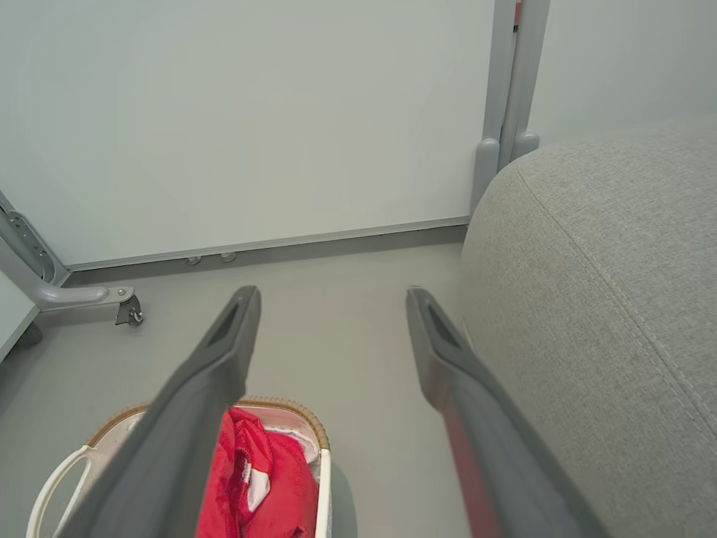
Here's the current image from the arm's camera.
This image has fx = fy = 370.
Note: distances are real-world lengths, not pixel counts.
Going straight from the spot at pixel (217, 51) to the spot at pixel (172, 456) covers 0.629 metres.
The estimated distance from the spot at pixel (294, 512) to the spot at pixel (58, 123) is 0.715 metres.
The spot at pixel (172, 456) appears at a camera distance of 0.059 metres.
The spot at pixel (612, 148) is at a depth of 0.361 metres.
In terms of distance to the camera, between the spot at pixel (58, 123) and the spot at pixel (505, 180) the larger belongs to the spot at pixel (58, 123).
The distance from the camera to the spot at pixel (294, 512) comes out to 0.328 metres.
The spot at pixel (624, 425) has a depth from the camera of 0.228 metres.
